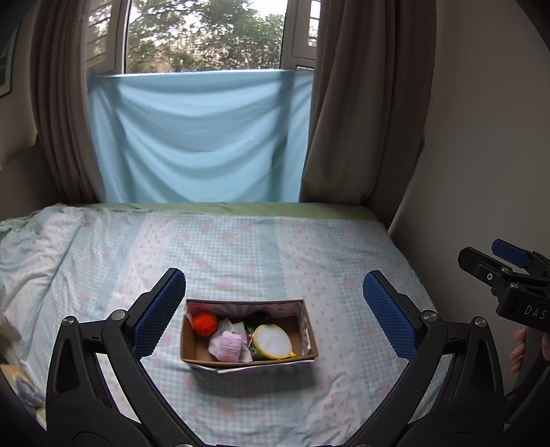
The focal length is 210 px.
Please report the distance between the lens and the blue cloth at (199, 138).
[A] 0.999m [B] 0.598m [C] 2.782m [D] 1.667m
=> A
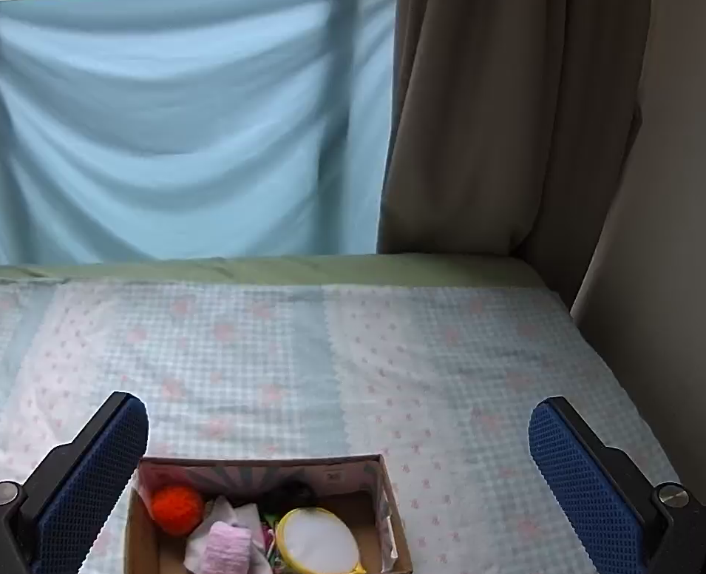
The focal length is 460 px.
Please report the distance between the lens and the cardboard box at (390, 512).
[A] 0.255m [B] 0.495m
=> B
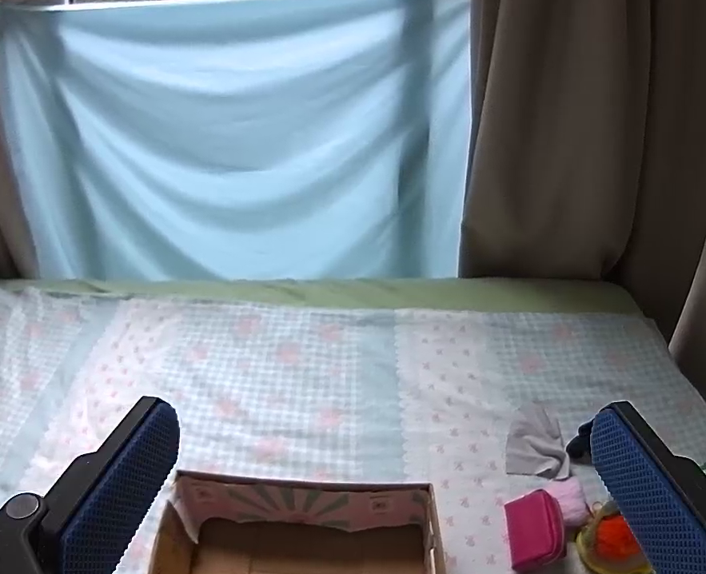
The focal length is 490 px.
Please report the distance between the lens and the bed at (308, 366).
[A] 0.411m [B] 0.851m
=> B
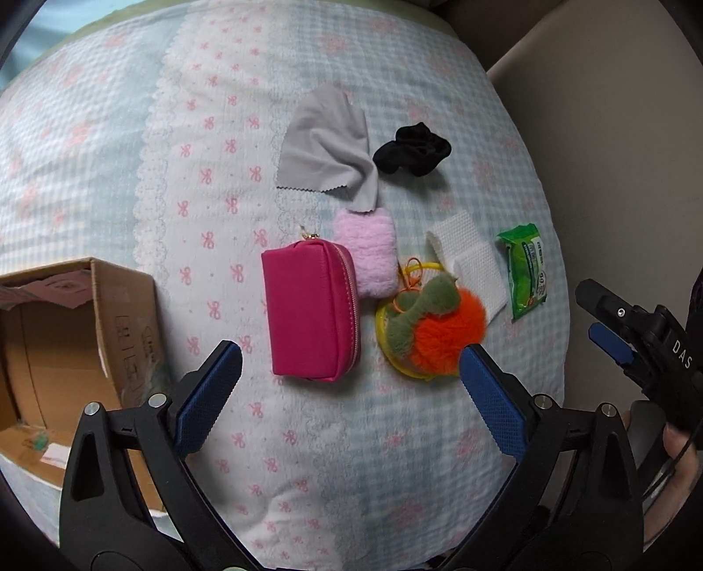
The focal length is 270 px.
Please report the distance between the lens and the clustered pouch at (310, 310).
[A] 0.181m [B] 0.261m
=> A
